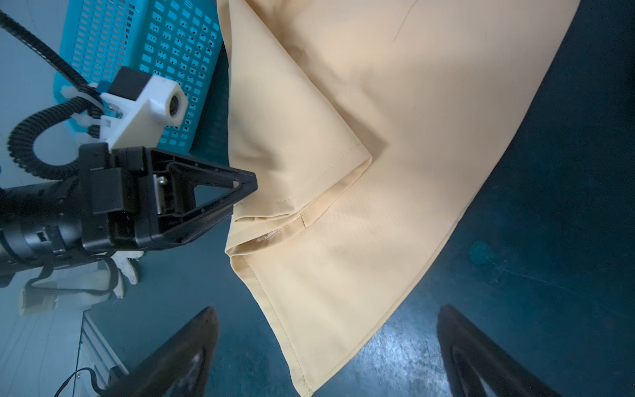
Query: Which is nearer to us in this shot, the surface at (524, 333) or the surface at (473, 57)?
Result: The surface at (524, 333).
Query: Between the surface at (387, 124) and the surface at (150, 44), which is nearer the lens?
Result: Pretty sure it's the surface at (387, 124).
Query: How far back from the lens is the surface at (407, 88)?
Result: 7.2 inches or so.
